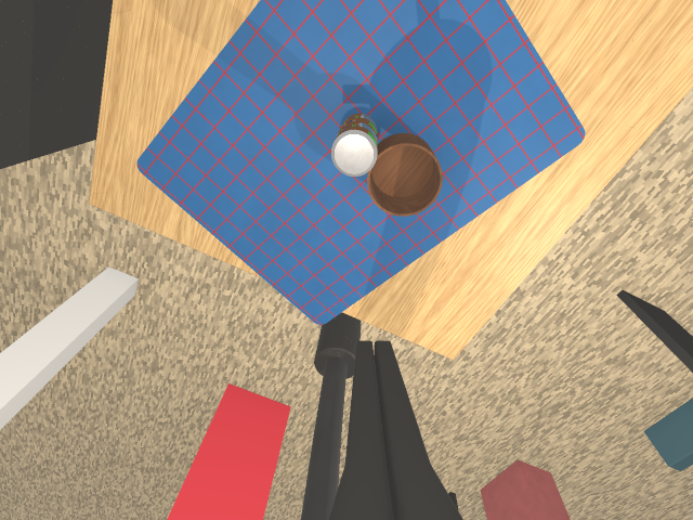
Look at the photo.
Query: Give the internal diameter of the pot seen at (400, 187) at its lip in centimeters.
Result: 9
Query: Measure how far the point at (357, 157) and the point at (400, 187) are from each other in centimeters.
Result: 16
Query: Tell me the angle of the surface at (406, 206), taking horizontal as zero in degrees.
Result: 90
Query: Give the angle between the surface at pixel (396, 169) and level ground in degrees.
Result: 0
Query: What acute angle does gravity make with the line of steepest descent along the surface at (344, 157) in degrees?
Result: 90
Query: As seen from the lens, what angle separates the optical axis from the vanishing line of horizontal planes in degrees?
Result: 60
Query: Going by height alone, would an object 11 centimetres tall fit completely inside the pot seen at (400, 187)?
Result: no
